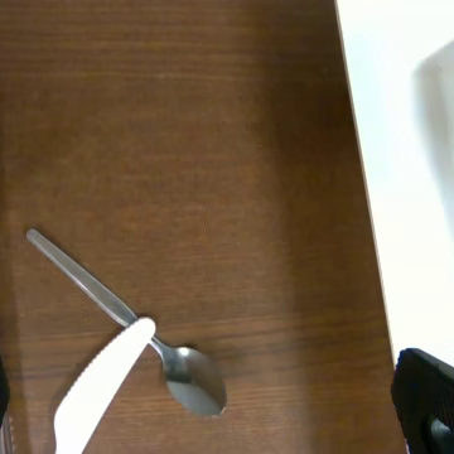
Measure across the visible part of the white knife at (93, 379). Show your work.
True span ≈ 2.1 cm
Edges: (82, 372), (115, 393)
Apparent span = √((115 − 82)² + (393 − 372)²) = 39 px
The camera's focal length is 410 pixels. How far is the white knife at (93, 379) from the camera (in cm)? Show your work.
Distance from the camera = focal length × true span ÷ apparent span = 410 × 2.1 ÷ 39 = 22.1 cm
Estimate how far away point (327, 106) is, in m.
0.24
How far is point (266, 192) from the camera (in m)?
0.24
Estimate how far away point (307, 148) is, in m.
0.24
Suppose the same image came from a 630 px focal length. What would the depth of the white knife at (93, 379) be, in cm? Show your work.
Distance from the camera = focal length × true span ÷ apparent span = 630 × 2.1 ÷ 39 = 33.9 cm
